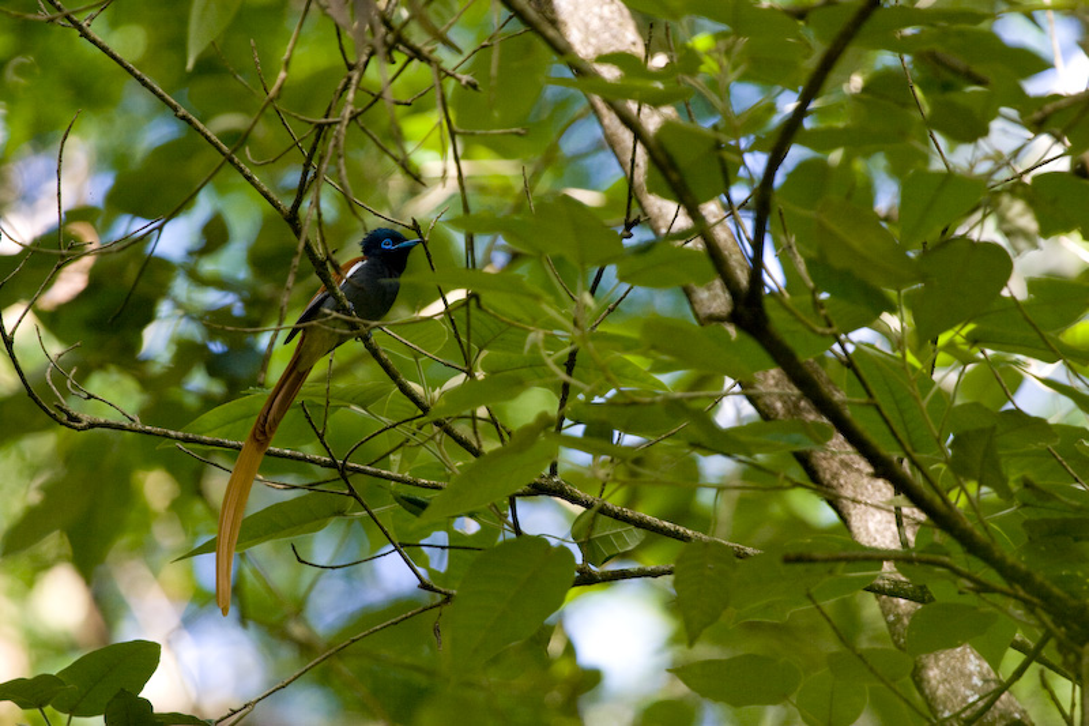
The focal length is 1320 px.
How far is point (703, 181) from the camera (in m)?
0.654
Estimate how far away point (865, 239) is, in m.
0.614
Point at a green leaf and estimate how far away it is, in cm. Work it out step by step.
Position in the image: (285, 521)
Opposite edges: (176, 560), (350, 499)
Size in the image = √((350 − 176)² + (560 − 499)²) = 184 px
True size ≈ 12.9 cm
Distance = focal length × true size ÷ size in the image = 1320 × 12.9 ÷ 184 = 92.5 cm
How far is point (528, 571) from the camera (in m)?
0.713
